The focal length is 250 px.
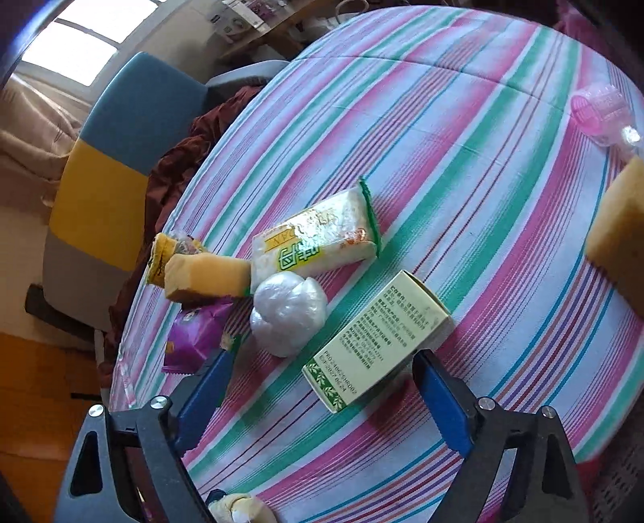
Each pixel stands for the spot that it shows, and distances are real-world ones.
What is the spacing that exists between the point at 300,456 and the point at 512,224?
0.21 metres

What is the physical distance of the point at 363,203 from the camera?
0.15 metres

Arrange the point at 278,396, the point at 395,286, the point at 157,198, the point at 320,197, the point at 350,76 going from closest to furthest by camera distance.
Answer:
the point at 395,286 < the point at 278,396 < the point at 320,197 < the point at 350,76 < the point at 157,198

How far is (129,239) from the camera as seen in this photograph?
0.72m

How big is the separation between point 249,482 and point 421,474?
0.15 meters

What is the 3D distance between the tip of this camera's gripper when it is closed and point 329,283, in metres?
0.05

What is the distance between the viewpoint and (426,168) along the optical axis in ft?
0.49

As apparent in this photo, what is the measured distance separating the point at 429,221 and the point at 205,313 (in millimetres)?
163

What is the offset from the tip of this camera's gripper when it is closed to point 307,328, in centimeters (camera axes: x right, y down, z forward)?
(-0.8, -0.9, 0.9)

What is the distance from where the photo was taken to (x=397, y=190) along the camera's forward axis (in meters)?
0.16

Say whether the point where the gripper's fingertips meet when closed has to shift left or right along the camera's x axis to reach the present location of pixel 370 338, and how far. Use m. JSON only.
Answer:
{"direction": "right", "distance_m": 0.022}

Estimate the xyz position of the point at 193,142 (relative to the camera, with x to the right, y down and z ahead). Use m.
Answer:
(-0.294, -0.320, 0.455)

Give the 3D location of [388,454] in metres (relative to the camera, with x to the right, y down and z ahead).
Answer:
(0.041, 0.104, 0.117)

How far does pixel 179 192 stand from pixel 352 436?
536 mm

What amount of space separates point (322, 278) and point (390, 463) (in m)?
0.13

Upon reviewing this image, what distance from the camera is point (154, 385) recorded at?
27.8 centimetres

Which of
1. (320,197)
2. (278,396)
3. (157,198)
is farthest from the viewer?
(157,198)

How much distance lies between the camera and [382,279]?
149 millimetres

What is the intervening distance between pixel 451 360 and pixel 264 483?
179mm

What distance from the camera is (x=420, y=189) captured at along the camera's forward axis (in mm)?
148

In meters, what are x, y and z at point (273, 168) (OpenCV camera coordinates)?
(-0.049, -0.116, 0.236)

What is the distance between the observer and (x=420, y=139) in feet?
0.51

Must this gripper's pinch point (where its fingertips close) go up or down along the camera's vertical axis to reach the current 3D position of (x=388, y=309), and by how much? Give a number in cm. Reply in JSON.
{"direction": "up", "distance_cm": 2.3}

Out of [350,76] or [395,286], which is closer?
[395,286]

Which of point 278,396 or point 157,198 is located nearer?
point 278,396

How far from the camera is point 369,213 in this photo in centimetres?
14.8

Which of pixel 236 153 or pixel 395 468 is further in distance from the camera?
pixel 236 153
